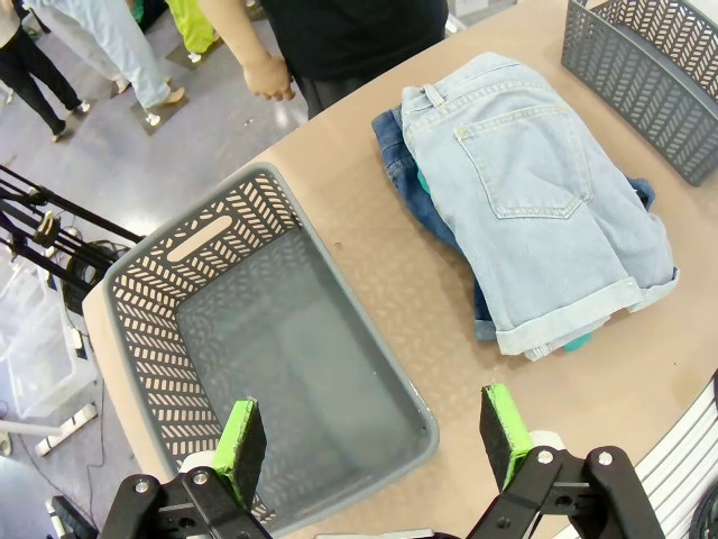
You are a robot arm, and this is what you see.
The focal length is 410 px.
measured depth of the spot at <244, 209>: 40.9 centimetres.
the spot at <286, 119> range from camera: 165.4 centimetres.
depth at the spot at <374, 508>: 36.9 centimetres.
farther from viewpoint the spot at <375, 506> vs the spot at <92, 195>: The spot at <92, 195>.
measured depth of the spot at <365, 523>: 36.5 centimetres.
